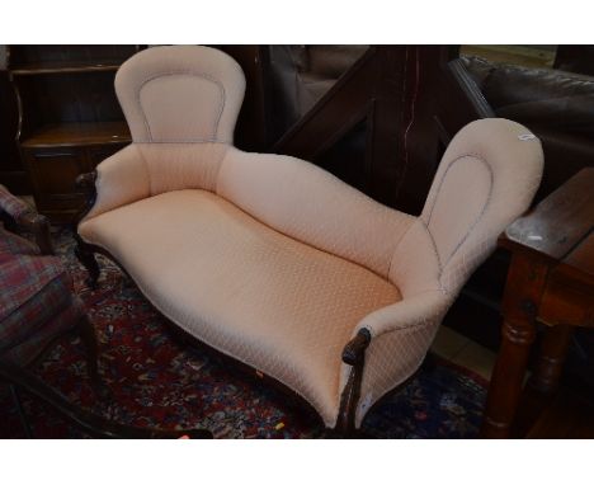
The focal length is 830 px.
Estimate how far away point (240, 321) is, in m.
3.174
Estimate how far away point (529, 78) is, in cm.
318.6
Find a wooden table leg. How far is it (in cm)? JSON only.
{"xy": [513, 344], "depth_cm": 265.3}
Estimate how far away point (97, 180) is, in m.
3.933
